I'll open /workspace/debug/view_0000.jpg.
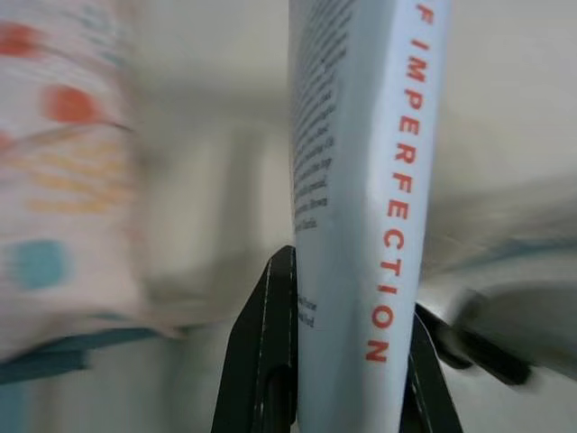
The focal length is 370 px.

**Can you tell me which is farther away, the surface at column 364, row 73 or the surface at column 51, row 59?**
the surface at column 51, row 59

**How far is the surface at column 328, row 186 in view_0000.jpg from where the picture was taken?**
It's 6.7 centimetres away.

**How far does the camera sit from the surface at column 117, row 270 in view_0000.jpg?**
The depth is 40.7 centimetres.

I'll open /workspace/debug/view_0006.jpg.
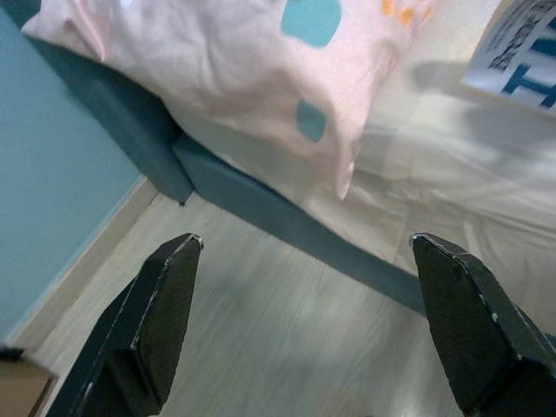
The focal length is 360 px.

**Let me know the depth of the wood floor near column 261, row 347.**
That's 65.0 centimetres.

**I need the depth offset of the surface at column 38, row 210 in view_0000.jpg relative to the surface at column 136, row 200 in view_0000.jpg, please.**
Approximately -7.9 centimetres.

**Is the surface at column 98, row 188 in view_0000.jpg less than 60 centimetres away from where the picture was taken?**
yes

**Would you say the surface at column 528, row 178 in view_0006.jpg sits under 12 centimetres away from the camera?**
no

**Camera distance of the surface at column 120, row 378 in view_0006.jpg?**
It's roughly 6.6 centimetres from the lens.

